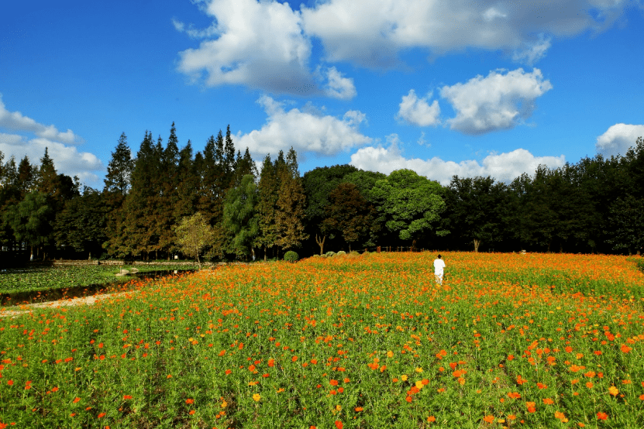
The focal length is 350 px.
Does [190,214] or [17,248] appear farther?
[17,248]

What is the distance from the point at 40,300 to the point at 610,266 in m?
33.9

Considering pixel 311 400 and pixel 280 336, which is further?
pixel 280 336

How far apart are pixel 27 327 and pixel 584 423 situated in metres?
12.3

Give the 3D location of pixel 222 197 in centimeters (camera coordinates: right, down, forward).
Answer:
(-1495, -249, 5219)

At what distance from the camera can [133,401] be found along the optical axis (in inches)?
222

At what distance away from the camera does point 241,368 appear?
239 inches

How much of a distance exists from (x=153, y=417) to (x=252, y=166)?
2281 inches

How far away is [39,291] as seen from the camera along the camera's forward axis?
23016mm

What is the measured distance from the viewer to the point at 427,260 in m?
27.7

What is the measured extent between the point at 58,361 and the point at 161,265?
4219 centimetres

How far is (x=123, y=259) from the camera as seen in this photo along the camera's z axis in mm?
50469

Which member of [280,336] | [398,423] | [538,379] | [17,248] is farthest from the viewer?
[17,248]

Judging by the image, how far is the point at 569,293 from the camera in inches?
618

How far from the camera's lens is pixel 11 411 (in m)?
5.22

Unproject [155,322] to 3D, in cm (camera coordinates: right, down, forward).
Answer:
(-440, 286, 923)

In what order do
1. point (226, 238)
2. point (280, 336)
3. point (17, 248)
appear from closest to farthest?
point (280, 336) → point (226, 238) → point (17, 248)

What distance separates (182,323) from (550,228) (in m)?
51.3

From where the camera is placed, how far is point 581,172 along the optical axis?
68.1 m

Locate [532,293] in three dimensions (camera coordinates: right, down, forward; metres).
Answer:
(7.26, 2.74, 12.02)

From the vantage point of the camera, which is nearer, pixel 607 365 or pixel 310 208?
pixel 607 365

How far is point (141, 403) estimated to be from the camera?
18.0 ft

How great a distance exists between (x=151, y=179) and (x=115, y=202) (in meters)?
7.82
